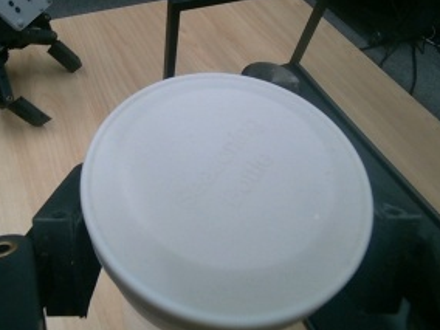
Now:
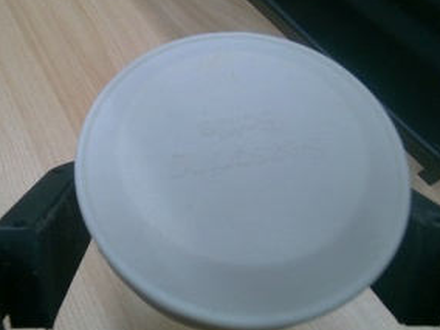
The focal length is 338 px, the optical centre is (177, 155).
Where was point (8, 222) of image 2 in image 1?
on the gripper
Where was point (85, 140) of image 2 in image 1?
moved
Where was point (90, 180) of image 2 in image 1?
moved
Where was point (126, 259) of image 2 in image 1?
moved
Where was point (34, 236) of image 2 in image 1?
on the gripper
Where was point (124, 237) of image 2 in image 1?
moved
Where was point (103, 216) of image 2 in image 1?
moved
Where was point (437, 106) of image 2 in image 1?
out of view
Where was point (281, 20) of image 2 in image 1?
hidden
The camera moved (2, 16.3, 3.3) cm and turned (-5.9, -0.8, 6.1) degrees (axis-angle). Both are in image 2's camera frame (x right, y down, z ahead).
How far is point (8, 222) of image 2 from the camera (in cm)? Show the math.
Match in image 1: it moves with the camera, so can't triangulate
Depth by eye ≈ 6.8 cm
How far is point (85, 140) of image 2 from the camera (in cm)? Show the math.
Match in image 1: it moved, so can't triangulate
Depth by eye ≈ 7.5 cm
